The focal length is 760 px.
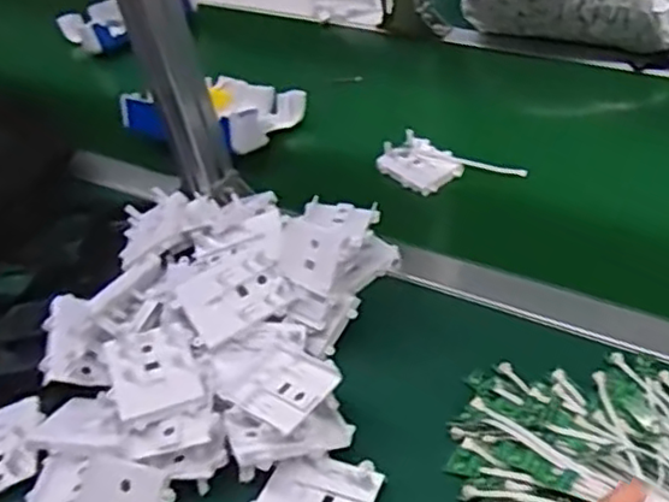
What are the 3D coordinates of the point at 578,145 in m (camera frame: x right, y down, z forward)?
(0.340, -0.146, 1.013)

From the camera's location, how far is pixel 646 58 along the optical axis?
0.894 metres

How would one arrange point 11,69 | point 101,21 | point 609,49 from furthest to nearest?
point 101,21 > point 11,69 > point 609,49

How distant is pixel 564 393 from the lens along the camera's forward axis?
58.0cm

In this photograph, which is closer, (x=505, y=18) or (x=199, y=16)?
(x=505, y=18)

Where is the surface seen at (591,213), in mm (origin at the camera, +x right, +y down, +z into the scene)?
(369, -52, 1049)

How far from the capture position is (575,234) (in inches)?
42.10

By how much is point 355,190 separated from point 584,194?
1.086ft

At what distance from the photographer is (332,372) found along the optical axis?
0.582 meters

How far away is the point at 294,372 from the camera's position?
1.967 feet

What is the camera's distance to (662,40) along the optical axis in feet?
2.846

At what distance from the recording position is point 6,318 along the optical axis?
70.3 centimetres

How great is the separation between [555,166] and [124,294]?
62.8 centimetres

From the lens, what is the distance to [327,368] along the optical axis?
58.4cm

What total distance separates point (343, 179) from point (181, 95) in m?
0.283

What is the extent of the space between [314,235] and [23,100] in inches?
21.68

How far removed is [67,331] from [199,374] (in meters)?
0.130

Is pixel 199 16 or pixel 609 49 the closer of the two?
pixel 609 49

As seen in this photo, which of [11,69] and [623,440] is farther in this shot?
[11,69]

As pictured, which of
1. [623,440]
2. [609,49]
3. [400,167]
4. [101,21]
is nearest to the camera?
[623,440]

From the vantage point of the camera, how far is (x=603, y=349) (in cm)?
60.4

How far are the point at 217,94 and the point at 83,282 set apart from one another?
12.52 inches

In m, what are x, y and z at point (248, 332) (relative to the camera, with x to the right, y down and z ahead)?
(-0.068, 0.065, 0.646)
